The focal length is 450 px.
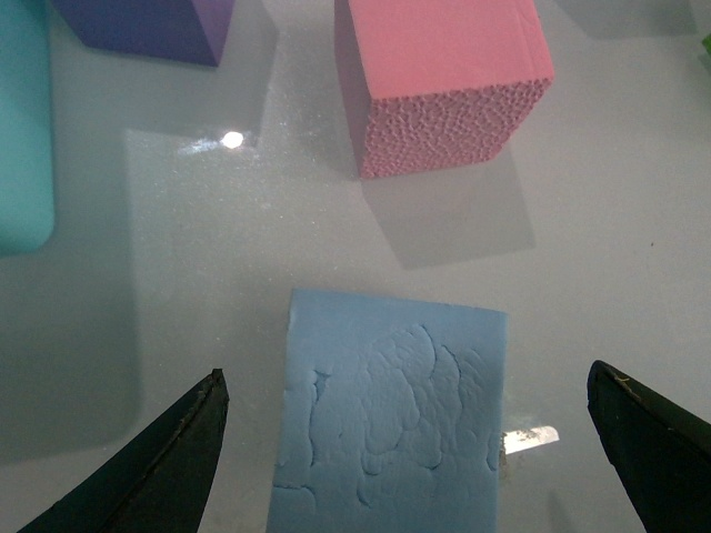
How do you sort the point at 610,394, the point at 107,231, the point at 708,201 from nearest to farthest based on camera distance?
the point at 610,394 → the point at 107,231 → the point at 708,201

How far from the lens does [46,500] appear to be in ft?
0.525

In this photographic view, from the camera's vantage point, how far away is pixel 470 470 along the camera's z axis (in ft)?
0.363

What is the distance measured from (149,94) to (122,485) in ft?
0.588

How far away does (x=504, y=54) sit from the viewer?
0.137 meters

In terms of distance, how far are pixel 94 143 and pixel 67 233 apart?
0.041 meters

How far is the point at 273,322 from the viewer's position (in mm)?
178

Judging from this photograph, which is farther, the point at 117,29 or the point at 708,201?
the point at 708,201

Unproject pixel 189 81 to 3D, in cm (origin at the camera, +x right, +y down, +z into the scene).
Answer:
(-7.4, -8.6, 19.8)

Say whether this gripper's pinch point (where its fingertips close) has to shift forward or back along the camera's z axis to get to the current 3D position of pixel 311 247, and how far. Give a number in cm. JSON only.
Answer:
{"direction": "forward", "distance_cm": 8.4}

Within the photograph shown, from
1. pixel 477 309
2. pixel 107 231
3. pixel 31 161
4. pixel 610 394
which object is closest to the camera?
pixel 610 394

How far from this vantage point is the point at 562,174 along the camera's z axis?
0.655ft

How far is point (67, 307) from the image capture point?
0.174m

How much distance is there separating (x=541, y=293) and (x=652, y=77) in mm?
126

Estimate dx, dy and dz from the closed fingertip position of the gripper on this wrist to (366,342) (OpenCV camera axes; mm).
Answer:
(-6, -3, 14)

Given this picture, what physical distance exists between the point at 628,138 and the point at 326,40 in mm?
149

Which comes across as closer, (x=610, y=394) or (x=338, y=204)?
(x=610, y=394)

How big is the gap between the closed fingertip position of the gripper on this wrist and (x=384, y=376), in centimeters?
1.4

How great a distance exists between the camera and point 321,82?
20.2 cm

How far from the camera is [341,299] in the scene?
0.118 m

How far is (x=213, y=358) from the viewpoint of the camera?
0.570 feet

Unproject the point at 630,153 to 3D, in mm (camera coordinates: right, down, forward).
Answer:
(128, -55, 204)

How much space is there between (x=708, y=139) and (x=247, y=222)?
0.218 meters

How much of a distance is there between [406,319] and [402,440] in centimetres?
3.1

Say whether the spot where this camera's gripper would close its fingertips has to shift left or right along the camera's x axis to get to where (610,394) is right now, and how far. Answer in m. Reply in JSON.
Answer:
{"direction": "right", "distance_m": 0.044}

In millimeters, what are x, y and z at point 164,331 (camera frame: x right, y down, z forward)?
(-75, 23, 175)

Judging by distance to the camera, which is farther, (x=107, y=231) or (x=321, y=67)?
(x=321, y=67)
